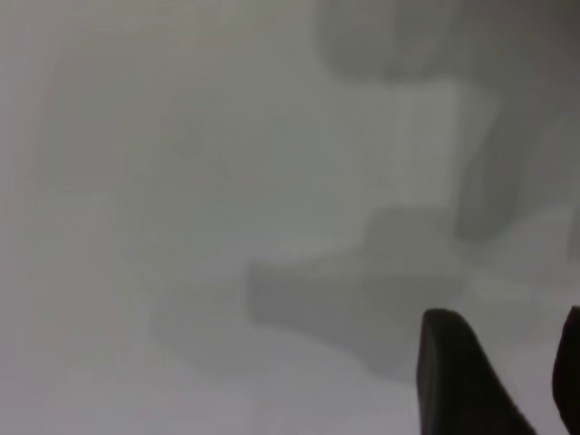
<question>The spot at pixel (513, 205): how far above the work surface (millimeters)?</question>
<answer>0 mm</answer>
